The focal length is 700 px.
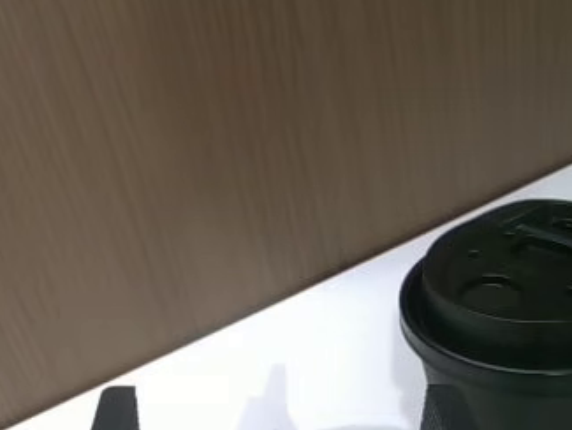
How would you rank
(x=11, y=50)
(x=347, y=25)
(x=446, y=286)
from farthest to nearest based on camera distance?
1. (x=347, y=25)
2. (x=11, y=50)
3. (x=446, y=286)

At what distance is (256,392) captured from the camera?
0.363m

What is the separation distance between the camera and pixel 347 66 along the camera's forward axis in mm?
407

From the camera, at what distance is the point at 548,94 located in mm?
495

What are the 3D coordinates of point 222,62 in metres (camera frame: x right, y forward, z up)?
(-0.033, 0.368, 0.079)

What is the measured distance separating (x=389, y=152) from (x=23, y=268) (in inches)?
9.08

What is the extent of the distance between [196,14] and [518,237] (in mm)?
205

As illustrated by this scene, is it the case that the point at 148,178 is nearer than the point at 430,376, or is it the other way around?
the point at 430,376

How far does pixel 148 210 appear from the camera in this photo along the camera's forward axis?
37.4cm

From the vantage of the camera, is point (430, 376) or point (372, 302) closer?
point (430, 376)

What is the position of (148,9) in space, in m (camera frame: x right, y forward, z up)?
(-0.067, 0.340, 0.099)

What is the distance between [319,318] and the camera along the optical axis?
0.412m

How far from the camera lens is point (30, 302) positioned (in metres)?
0.358

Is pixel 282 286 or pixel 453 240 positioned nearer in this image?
pixel 453 240

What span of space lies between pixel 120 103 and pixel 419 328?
20.6cm

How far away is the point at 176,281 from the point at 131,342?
4.5 centimetres

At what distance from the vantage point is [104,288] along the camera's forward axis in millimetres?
377

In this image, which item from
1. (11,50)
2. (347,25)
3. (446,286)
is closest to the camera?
(446,286)

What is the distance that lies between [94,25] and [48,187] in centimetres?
8.2

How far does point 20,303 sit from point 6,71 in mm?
119

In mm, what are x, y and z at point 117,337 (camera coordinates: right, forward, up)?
(-97, 390, -70)

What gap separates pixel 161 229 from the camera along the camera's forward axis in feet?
1.253

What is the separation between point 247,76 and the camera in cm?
37.8
